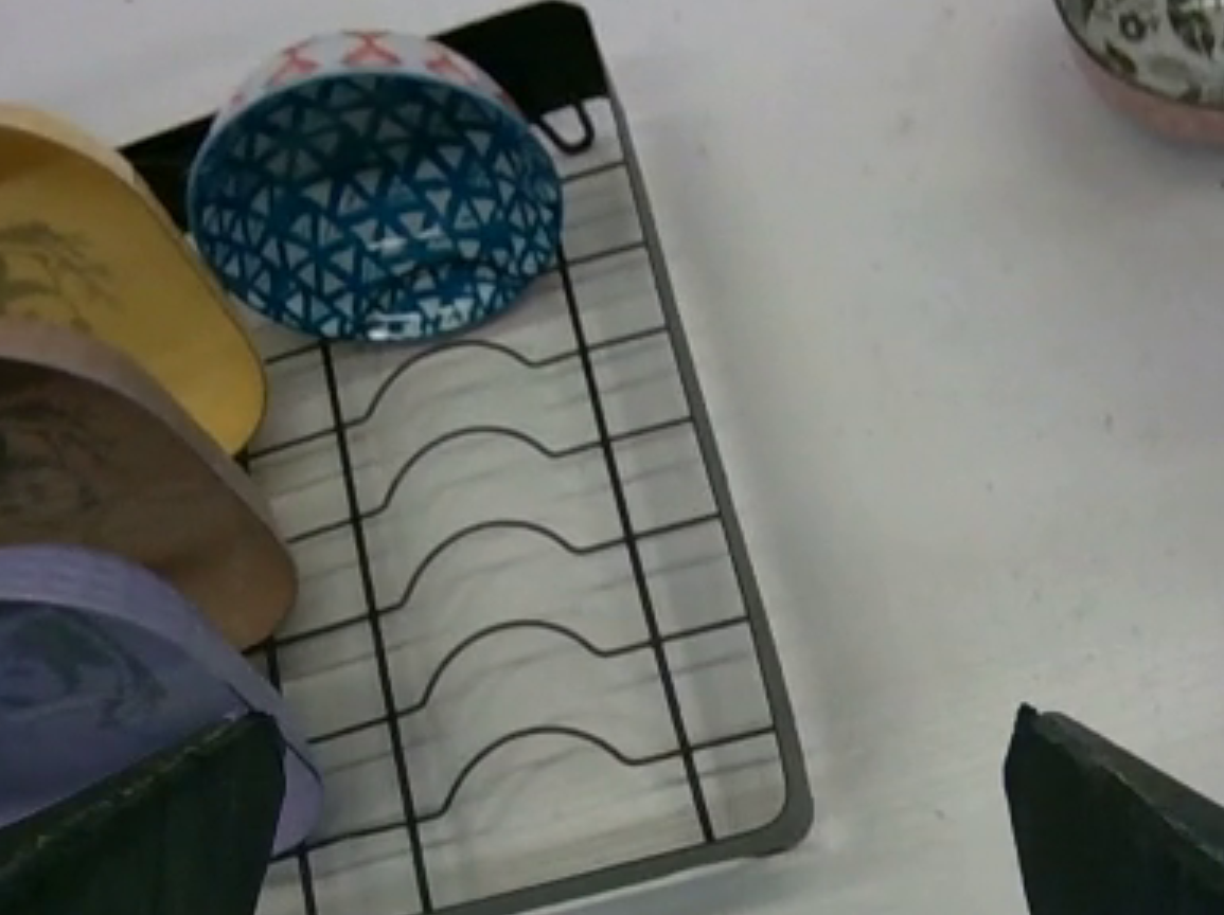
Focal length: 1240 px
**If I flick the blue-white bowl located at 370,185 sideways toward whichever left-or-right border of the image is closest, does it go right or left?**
left

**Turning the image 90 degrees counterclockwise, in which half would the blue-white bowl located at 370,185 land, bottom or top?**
bottom

